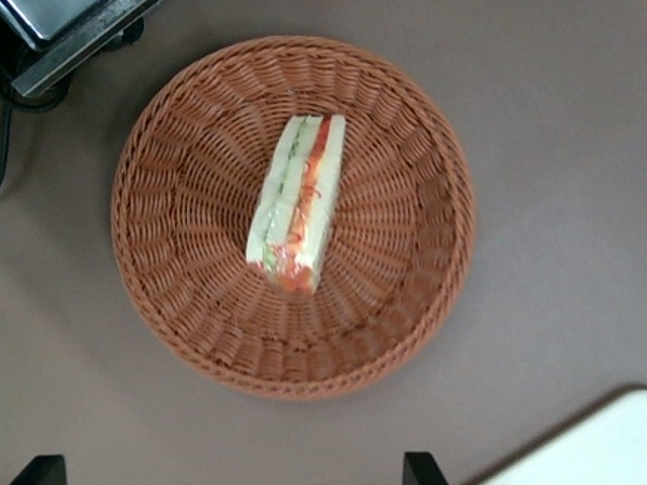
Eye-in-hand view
how far away is the tray @ x=632, y=473 from the camera in this shot
In centimeters, please. No need to be exact. Digits only.
54

Give a pixel on a sandwich, and its distance along the optical axis in centimeters.
x=299, y=200, 42 cm

Camera distance of the spot at pixel x=637, y=54 (centimeters)? No need to be exact. Digits only.
49

how far away is the spot at pixel x=561, y=77 from the camera in this shot
In centimeters, please. No need to be exact. Digits only.
49

Give the depth of the basket @ x=189, y=282 relative to the camera. In centimeters, please. No need to be exact. Digits only.
52

